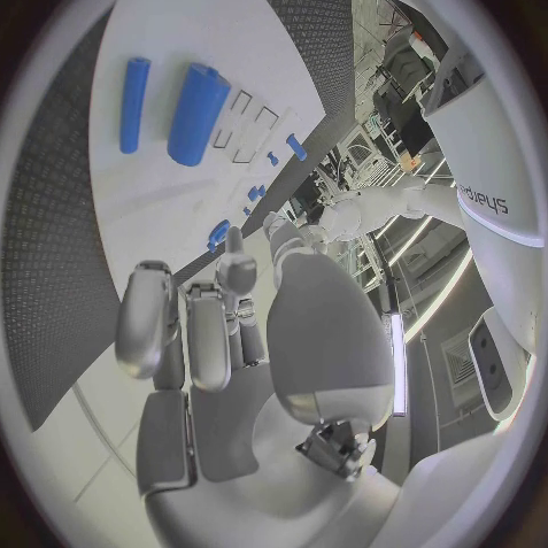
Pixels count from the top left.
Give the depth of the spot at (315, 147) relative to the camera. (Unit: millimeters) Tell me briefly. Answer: I'd estimate 423 mm.
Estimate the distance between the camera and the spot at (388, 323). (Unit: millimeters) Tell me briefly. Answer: About 593 mm from the camera.
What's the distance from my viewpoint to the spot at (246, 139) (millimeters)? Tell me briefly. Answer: I'd estimate 162 mm.
